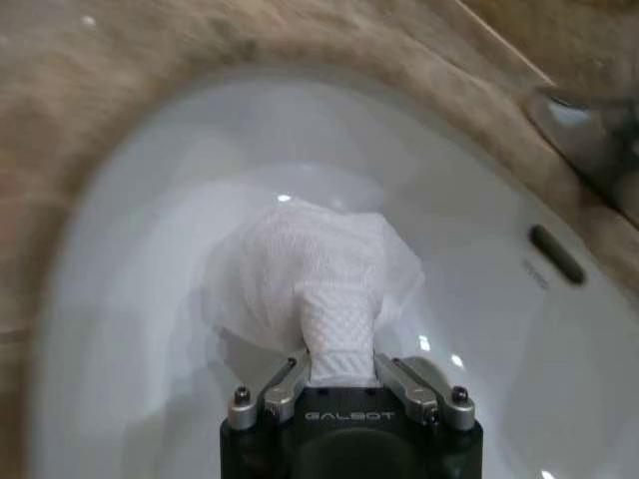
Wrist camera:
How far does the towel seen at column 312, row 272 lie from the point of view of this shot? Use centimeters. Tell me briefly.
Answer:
17.7 centimeters or so.
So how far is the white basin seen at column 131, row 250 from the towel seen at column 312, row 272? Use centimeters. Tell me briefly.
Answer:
Best guess: 12.7 centimeters.
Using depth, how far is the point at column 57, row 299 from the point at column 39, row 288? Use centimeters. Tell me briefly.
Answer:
Just about 1.0 centimeters.
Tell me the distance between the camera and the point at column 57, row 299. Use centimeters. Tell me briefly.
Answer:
Roughly 17.2 centimeters from the viewpoint.
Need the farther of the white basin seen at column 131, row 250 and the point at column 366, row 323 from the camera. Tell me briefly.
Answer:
the white basin seen at column 131, row 250
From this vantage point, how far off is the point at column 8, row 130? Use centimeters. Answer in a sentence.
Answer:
I'd say 16.8 centimeters.
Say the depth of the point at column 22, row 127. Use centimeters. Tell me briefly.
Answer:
Close to 17.2 centimeters.
